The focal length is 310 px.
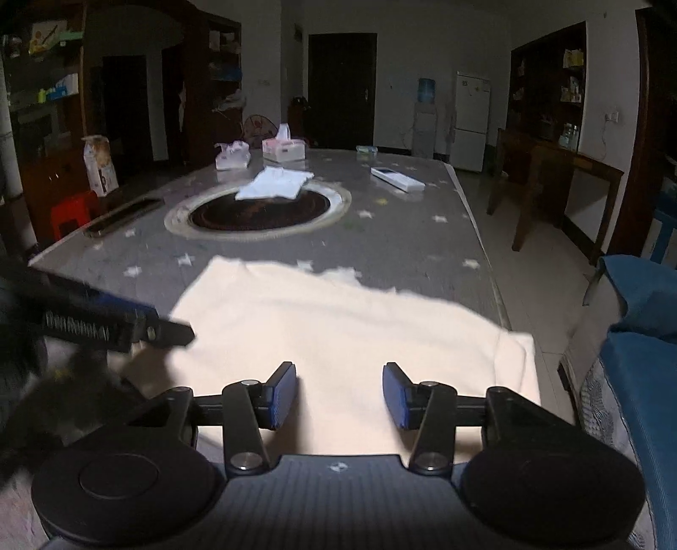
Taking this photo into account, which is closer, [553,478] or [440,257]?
[553,478]

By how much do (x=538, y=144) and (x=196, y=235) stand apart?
1959 millimetres

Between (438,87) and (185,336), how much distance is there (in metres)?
4.812

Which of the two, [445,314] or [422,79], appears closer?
[445,314]

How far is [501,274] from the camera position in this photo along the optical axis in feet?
5.395

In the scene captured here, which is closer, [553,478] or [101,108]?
[553,478]

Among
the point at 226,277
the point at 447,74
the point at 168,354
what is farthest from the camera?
the point at 447,74

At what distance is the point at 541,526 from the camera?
3.1 centimetres

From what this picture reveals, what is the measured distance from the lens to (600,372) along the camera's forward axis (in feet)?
2.148

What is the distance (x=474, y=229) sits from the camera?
1.384 ft

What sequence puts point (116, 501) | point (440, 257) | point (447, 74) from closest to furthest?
point (116, 501) < point (440, 257) < point (447, 74)

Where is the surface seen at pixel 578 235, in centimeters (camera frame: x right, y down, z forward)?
(199.7, -47.6, 202.8)

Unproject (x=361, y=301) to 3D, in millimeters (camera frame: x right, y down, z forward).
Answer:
(17, 6, 234)

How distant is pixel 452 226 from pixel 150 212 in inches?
20.11

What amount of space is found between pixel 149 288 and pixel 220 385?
0.192m

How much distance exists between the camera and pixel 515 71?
3101 millimetres

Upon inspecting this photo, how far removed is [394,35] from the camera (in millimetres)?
3345

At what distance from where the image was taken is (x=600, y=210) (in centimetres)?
167.1

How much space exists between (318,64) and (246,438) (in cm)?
510.2

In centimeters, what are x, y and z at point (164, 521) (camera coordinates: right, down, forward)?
(-2.8, 3.6, 3.4)

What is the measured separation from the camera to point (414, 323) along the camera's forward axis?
0.215 metres

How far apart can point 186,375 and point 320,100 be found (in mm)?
4928

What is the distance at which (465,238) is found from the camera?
390 mm
